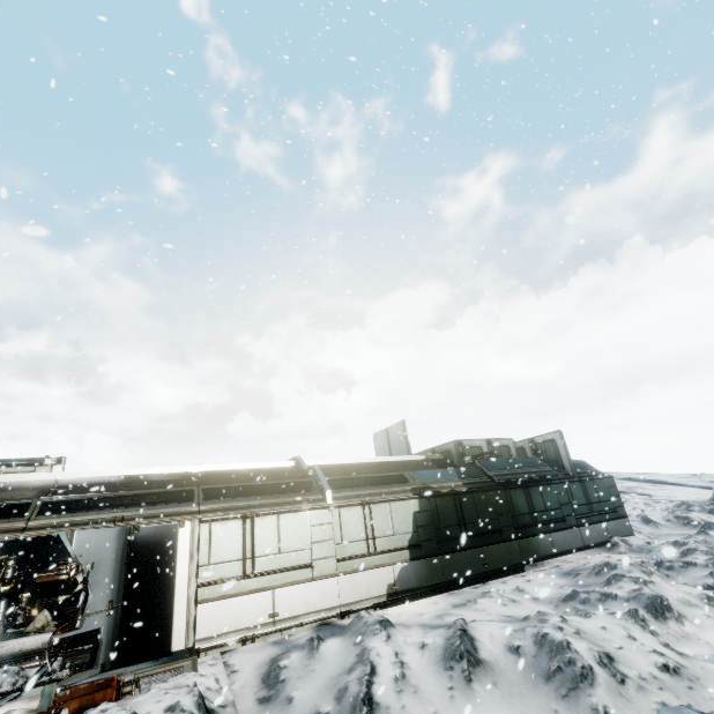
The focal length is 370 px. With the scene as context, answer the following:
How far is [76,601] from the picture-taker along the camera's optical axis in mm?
13587

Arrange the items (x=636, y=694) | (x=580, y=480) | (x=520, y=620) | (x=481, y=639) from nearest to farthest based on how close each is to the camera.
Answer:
1. (x=636, y=694)
2. (x=481, y=639)
3. (x=520, y=620)
4. (x=580, y=480)

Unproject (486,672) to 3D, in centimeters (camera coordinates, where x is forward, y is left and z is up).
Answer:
(652, -232, -572)

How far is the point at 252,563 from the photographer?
9367 millimetres

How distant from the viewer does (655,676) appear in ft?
20.5

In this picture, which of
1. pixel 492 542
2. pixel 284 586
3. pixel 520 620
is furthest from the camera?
pixel 492 542

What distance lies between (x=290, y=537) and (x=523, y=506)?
9.29 m

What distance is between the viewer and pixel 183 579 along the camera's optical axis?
8.71 meters

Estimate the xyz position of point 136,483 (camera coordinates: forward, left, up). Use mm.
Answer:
(11022, 6650, -3940)

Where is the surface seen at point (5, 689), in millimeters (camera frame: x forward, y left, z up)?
(7001, 6853, -6544)

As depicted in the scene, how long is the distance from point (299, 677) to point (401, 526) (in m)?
5.47

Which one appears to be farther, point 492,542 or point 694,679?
point 492,542

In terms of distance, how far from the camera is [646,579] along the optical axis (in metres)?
10.1

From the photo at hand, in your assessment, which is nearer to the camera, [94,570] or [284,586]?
[94,570]

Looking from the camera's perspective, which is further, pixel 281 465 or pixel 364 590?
pixel 281 465

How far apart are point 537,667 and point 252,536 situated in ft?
22.3

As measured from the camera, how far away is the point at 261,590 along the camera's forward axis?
921 centimetres

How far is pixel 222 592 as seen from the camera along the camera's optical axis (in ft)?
29.0

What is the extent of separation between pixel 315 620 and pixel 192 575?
11.1 ft

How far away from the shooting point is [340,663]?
6.93 metres

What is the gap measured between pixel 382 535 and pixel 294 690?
5124mm

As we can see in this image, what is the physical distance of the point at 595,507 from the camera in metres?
16.0

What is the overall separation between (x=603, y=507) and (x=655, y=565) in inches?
168
